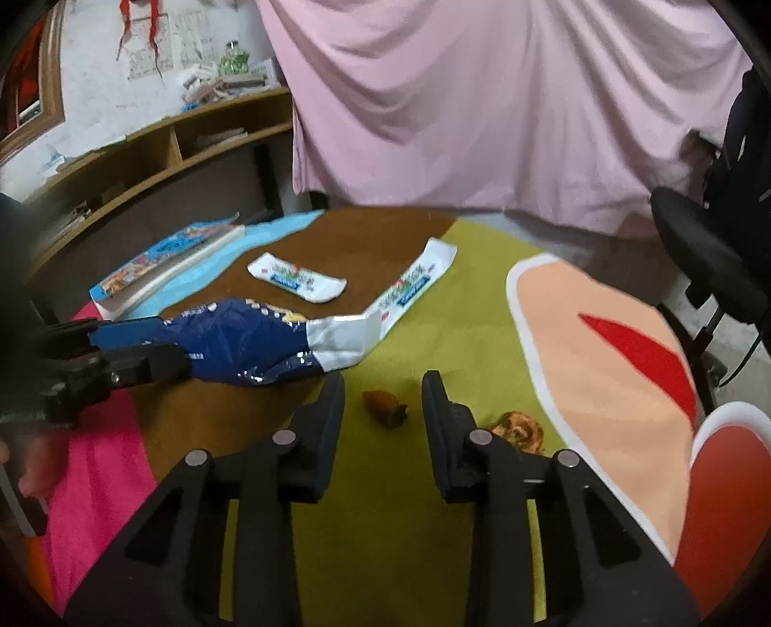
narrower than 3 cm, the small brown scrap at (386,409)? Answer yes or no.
Yes
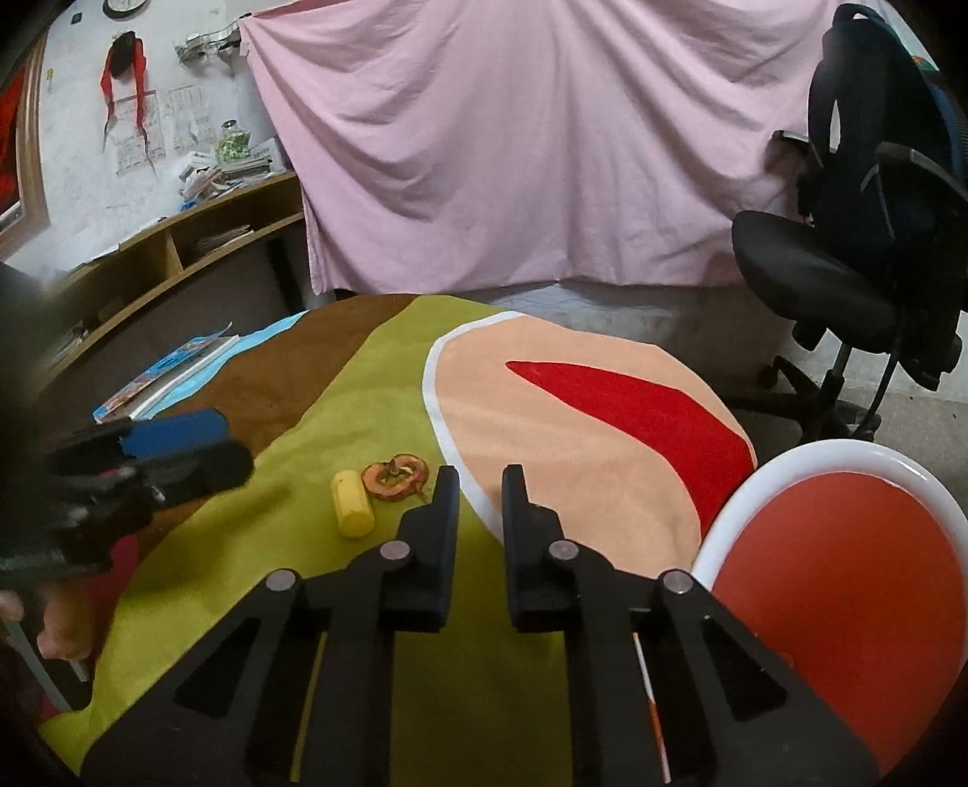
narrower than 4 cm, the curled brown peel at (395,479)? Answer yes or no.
Yes
